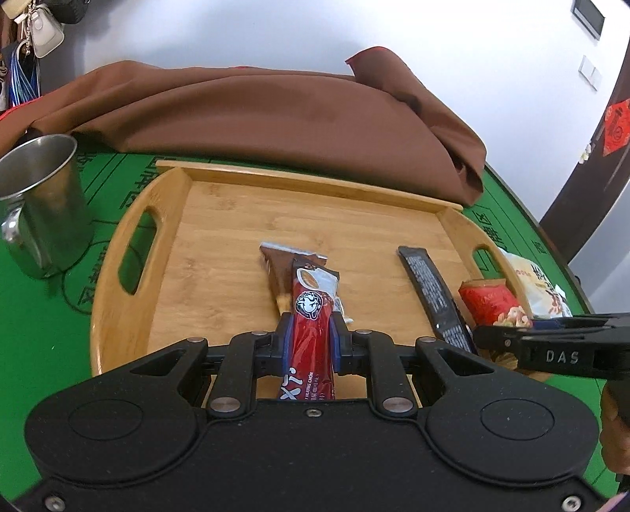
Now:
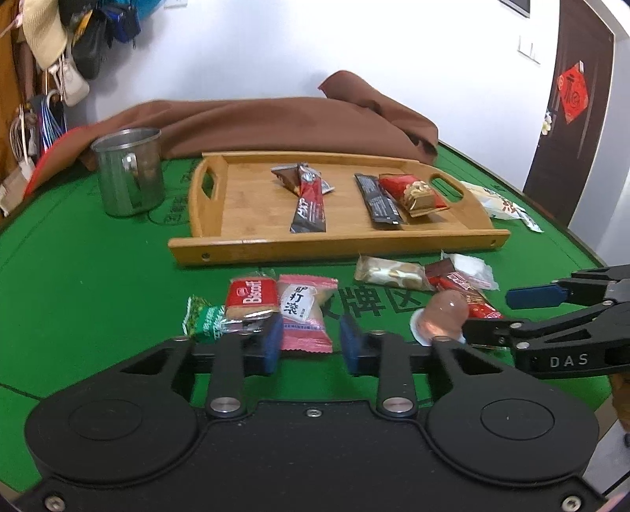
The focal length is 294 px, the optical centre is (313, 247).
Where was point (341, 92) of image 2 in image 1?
[374, 73]
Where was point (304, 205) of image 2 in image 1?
hidden
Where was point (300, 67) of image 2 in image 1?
[328, 31]
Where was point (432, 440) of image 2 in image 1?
on the gripper
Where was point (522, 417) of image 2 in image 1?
on the gripper
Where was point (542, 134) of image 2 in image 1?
[579, 163]
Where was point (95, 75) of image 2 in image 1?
[78, 19]
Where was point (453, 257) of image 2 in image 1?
hidden
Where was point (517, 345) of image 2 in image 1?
on the gripper
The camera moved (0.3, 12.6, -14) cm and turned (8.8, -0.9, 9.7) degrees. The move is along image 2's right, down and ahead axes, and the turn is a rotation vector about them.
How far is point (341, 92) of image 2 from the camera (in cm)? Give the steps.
Match in image 1: (374, 73)
Lens distortion: too large to triangulate
Depth ≈ 72.2 cm
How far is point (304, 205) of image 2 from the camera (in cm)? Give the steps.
Match in image 1: hidden, so can't triangulate
Depth ≈ 30.5 cm
